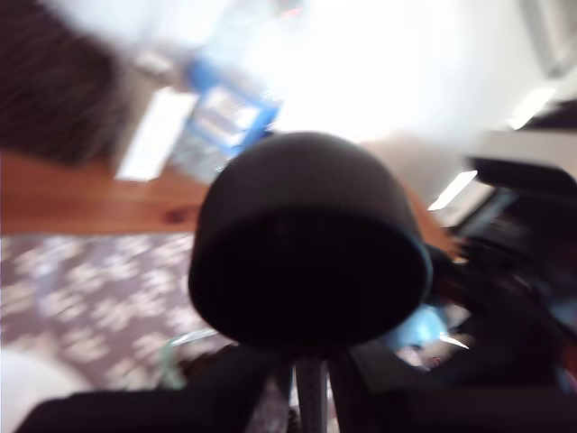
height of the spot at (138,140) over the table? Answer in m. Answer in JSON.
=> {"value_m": 0.09}
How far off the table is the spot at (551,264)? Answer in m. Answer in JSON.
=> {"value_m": 0.29}
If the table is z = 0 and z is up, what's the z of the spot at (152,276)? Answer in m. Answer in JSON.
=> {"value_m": 0.00}
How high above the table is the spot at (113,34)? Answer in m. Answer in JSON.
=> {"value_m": 0.18}
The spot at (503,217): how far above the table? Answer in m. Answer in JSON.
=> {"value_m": 0.29}
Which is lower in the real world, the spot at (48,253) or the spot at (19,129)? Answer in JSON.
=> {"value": "spot at (48,253)"}
